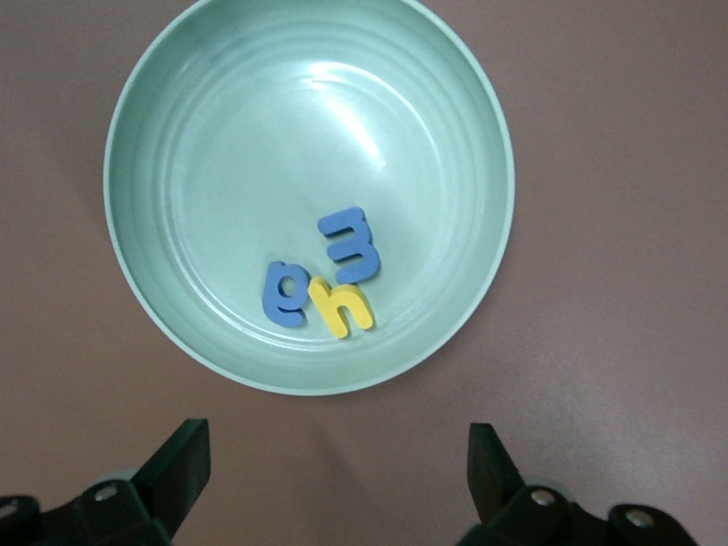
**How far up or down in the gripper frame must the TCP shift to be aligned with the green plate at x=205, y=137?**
13.0 centimetres up

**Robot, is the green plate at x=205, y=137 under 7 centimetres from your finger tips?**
No

